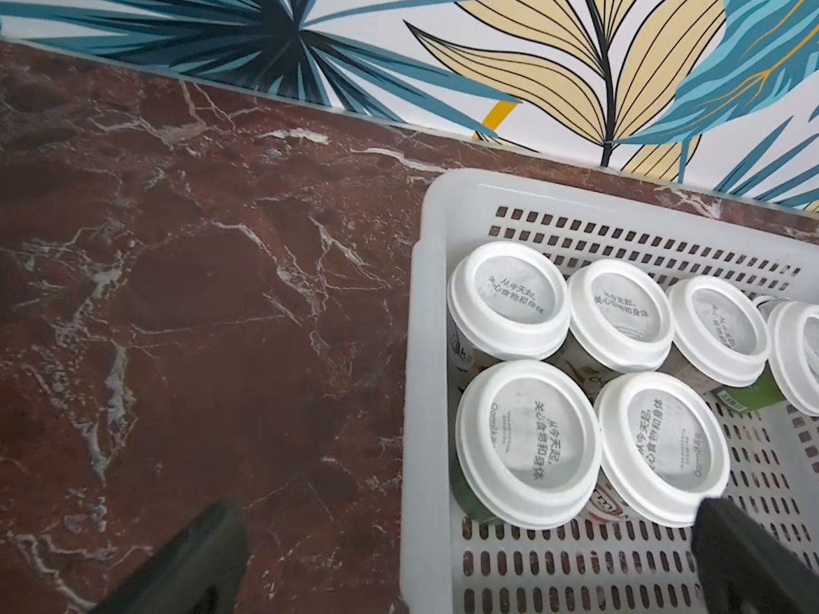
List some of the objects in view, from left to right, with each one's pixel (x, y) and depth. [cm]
- cup with white lid: [506, 300]; 27.4 cm
- cup with white lid: [527, 447]; 22.4 cm
- cup with white lid: [621, 323]; 28.7 cm
- cup with white lid: [664, 451]; 24.8 cm
- cup with white lid: [720, 336]; 31.4 cm

